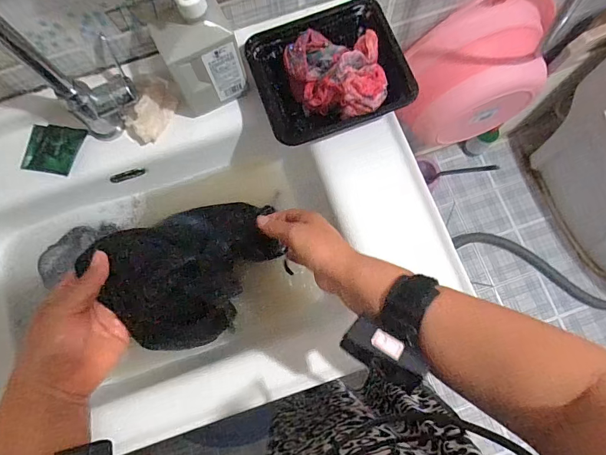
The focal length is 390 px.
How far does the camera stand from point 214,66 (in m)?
0.488

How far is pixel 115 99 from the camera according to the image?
0.507m

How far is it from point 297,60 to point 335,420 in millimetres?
491

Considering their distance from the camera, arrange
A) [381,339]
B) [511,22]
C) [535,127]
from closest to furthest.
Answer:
[381,339] → [511,22] → [535,127]

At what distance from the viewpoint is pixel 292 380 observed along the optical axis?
1.577ft

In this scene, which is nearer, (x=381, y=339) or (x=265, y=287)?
(x=381, y=339)

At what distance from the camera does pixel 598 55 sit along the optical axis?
977mm

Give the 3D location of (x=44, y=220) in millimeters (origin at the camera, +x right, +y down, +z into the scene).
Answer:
(-411, -11, 622)

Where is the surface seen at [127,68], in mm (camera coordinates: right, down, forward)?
(-246, -223, 546)

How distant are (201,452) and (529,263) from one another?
1.193m

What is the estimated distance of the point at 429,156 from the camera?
121.9 cm

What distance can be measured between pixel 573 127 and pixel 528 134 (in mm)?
151

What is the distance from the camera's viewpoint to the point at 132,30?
20.02 inches

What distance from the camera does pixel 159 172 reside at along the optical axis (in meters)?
0.625

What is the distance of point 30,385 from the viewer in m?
0.283

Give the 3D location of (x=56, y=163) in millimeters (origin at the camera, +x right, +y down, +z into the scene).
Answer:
(-343, -89, 543)

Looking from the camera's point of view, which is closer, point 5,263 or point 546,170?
point 5,263

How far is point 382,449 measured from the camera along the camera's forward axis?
39.5cm

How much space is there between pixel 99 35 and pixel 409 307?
1.632ft

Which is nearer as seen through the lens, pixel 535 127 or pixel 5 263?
pixel 5 263

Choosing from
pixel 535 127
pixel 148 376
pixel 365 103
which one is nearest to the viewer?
pixel 365 103

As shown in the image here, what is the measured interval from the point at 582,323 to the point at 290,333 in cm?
111.8

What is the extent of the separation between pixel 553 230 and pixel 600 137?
13.92 inches
